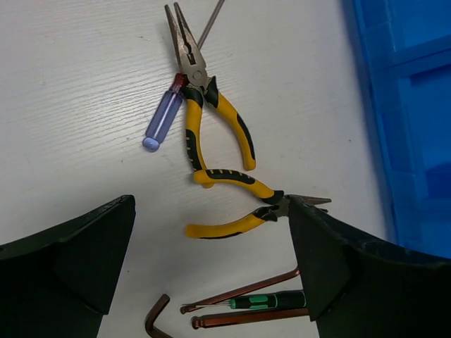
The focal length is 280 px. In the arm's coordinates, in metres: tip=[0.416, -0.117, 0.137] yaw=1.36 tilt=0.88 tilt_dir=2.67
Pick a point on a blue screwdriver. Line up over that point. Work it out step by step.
Blue screwdriver: pixel (163, 117)
Where the gripper would land: (176, 183)
Offset right in the picture ≈ -0.014 m
Offset up in the picture ≈ 0.059 m
Picture right, in the arm's axes = (cos(yaw), sin(yaw)) = (cos(1.36), sin(1.36)) = (0.209, 0.978)
Picture up, in the arm's axes = (-sin(yaw), cos(yaw)) = (-0.978, 0.209)
Move = offset right × picture right + offset up × picture up = -0.014 × (0.209, 0.978) + 0.059 × (-0.978, 0.209) = (-0.061, -0.001) m
Target = tip + move = (0.416, -0.117) + (-0.061, -0.001) = (0.355, -0.118) m
Distance to move = √((-0.061)² + (-0.001)²) = 0.061 m
Lined up before moving (within 0.02 m)? 0.061 ≥ 0.02, so no
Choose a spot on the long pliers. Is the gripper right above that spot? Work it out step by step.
Long pliers: pixel (201, 87)
Where the gripper would land: (176, 183)
Offset right in the picture ≈ 0.019 m
Offset up in the picture ≈ 0.088 m
Picture right, in the arm's axes = (cos(yaw), sin(yaw)) = (cos(1.36), sin(1.36)) = (0.209, 0.978)
Picture up, in the arm's axes = (-sin(yaw), cos(yaw)) = (-0.978, 0.209)
Move = offset right × picture right + offset up × picture up = 0.019 × (0.209, 0.978) + 0.088 × (-0.978, 0.209) = (-0.082, 0.037) m
Target = tip + move = (0.416, -0.117) + (-0.082, 0.037) = (0.334, -0.080) m
Distance to move = √((-0.082)² + 0.037²) = 0.090 m
Lined up (within 0.02 m)? 0.090 ≥ 0.02, so no
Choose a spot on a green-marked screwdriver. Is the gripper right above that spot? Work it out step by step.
Green-marked screwdriver: pixel (284, 299)
Where the gripper would land: (176, 183)
Offset right in the picture ≈ 0.115 m
Offset up in the picture ≈ -0.129 m
Picture right, in the arm's axes = (cos(yaw), sin(yaw)) = (cos(1.36), sin(1.36)) = (0.209, 0.978)
Picture up, in the arm's axes = (-sin(yaw), cos(yaw)) = (-0.978, 0.209)
Move = offset right × picture right + offset up × picture up = 0.115 × (0.209, 0.978) + (-0.129) × (-0.978, 0.209) = (0.150, 0.086) m
Target = tip + move = (0.416, -0.117) + (0.150, 0.086) = (0.566, -0.031) m
Distance to move = √(0.150² + 0.086²) = 0.173 m
Lined up (within 0.02 m)? 0.173 ≥ 0.02, so no
